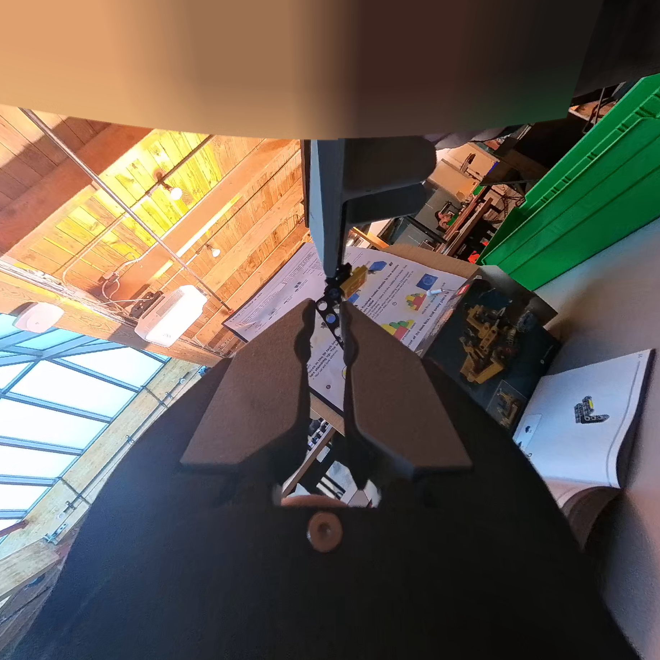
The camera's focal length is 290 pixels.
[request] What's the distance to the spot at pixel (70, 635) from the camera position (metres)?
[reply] about 0.039 m
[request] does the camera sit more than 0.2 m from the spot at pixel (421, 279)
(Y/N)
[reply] Y
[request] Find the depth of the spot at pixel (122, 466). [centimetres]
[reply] about 6.3 cm
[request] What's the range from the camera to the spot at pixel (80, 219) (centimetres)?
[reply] about 252.5 cm
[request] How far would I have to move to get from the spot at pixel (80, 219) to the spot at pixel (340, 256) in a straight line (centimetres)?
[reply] about 336.4 cm
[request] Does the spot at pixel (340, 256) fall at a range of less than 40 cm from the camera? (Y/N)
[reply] Y
